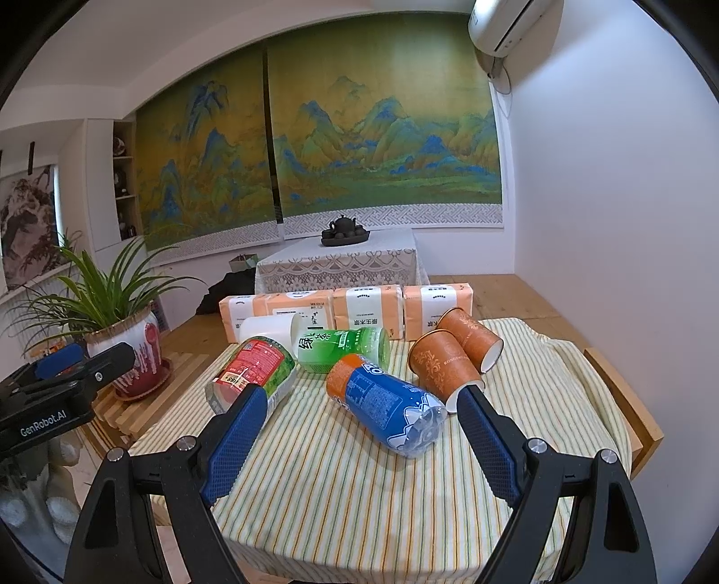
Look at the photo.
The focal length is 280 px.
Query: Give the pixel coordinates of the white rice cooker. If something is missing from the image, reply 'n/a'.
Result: n/a
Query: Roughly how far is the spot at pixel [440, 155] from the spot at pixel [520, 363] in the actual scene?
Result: 155.7 centimeters
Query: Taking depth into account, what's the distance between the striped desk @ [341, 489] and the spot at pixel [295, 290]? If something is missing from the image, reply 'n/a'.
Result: 106.3 centimeters
